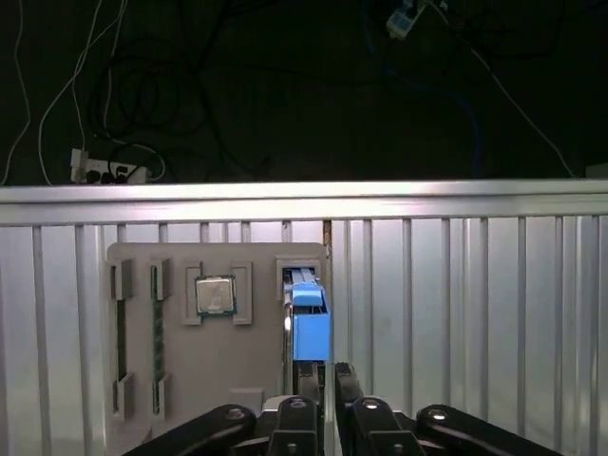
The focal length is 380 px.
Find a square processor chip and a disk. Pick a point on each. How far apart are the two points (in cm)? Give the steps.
Square processor chip: at (216, 294), depth ≈ 34.6 cm
Disk: at (310, 332), depth ≈ 21.2 cm
Difference across the image ≈ 8.4 cm
Depth difference = 34.6 - 21.2 = 13.4 cm
Distance = sqrt(difference across the image^2 + depth difference^2) = sqrt(8.4^2 + 13.4^2) = 15.8 cm
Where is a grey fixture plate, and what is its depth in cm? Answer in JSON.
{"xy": [237, 367], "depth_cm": 36.2}
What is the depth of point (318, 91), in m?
1.19
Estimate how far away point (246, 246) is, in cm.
36.0
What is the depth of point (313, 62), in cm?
118.7
